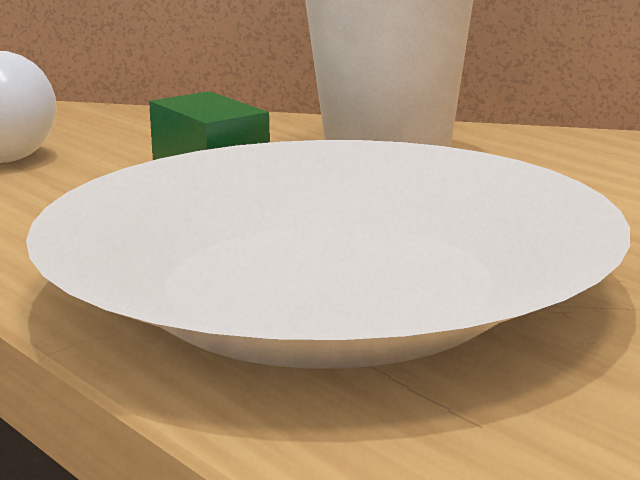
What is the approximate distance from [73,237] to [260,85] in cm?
22.0

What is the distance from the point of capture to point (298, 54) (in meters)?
0.53

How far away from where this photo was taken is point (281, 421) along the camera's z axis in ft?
0.88

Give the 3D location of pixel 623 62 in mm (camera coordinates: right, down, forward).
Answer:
(125, -73, 494)

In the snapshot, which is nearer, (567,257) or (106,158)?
(567,257)

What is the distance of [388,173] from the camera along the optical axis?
1.292 ft

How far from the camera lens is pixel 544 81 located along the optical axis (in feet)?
1.66

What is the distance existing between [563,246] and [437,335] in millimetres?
79

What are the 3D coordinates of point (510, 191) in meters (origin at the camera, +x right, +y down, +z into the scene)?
(0.059, -0.015, 0.370)

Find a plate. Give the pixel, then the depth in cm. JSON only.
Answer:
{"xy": [328, 247], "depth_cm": 36.2}

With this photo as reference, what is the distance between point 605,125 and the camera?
50.4 cm

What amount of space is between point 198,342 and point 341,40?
16.3 cm

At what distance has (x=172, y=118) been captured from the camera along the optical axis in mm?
422

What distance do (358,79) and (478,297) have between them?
127 millimetres

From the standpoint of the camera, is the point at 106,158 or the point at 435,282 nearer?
the point at 435,282

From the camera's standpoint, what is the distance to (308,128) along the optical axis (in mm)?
512

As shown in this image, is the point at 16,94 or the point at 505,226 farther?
the point at 16,94

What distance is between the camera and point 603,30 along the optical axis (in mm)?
492
